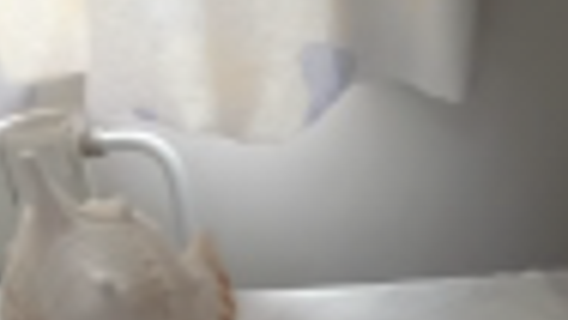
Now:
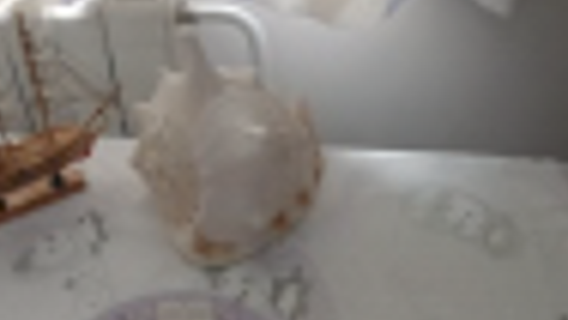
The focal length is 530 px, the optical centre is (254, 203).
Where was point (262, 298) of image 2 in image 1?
out of view
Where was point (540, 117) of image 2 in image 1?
[521, 223]
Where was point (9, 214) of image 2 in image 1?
out of view
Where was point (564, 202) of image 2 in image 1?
out of view
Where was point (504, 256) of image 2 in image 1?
out of view
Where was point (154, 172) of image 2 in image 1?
out of view
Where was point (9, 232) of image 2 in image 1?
out of view
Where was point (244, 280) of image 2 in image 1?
out of view
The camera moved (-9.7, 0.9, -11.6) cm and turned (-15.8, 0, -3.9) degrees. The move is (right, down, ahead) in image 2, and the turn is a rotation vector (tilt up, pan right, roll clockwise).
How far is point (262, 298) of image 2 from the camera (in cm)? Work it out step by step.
Same point in image 1: out of view, so can't triangulate
Depth by eye ≈ 47.9 cm
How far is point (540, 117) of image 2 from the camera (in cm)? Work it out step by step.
Same point in image 1: (521, 223)
Lens distortion: too large to triangulate
Depth by eye ≈ 82.6 cm
